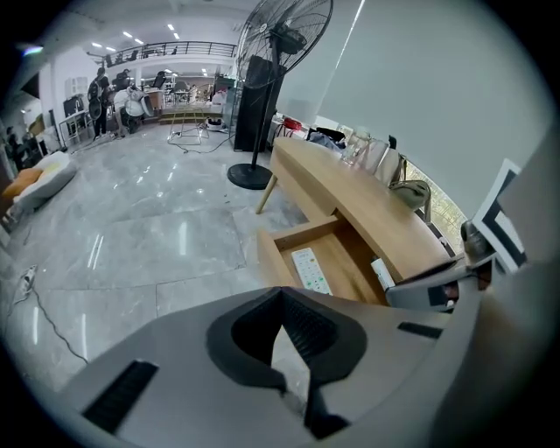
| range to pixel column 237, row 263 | 22.3 in |
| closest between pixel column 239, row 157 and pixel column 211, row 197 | pixel column 211, row 197 |
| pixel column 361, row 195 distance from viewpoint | 12.5 in |
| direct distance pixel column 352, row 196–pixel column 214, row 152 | 60.2 in |
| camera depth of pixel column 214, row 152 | 51.0 in |
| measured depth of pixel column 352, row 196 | 11.5 in |
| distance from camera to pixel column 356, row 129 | 19.1 in |
